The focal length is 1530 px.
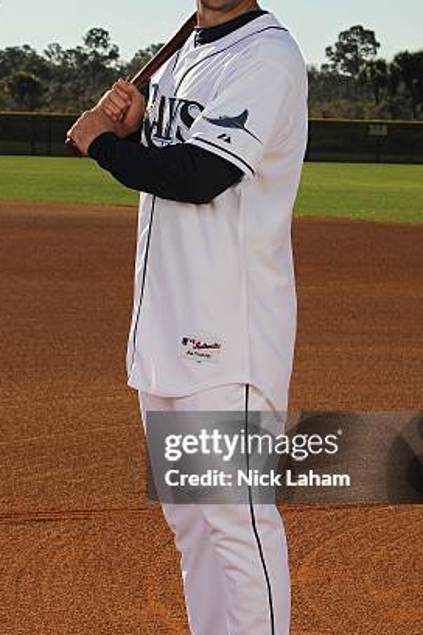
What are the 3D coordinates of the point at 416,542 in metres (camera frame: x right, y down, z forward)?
(0.76, 0.83, 5.68)

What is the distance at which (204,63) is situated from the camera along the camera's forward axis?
3.56 m

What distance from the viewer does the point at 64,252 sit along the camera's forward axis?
633 inches

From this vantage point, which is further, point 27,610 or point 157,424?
point 27,610

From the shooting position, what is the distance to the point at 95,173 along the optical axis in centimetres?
3713

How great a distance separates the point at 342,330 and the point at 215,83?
7447mm

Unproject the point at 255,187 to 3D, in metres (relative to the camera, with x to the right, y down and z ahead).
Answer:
(0.10, -0.30, 3.49)

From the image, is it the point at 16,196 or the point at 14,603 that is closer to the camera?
the point at 14,603

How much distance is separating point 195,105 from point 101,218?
17730mm

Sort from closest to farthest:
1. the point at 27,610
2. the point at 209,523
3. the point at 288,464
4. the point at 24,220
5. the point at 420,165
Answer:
1. the point at 209,523
2. the point at 27,610
3. the point at 288,464
4. the point at 24,220
5. the point at 420,165

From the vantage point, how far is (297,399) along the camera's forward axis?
836cm

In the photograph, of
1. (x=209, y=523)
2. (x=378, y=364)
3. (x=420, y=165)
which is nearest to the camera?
(x=209, y=523)

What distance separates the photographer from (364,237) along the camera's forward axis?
61.3 feet

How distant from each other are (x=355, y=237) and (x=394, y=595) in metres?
13.8

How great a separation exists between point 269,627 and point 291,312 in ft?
2.39

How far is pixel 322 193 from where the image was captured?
29728mm

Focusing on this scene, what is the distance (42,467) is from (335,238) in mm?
11918

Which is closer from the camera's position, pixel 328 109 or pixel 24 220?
pixel 24 220

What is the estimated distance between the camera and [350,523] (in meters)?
5.92

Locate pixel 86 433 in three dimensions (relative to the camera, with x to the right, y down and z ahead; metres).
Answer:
(-0.61, 0.56, 7.46)

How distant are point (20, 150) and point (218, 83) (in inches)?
1974

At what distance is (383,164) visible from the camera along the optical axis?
1996 inches

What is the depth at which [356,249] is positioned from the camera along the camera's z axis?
17031 mm
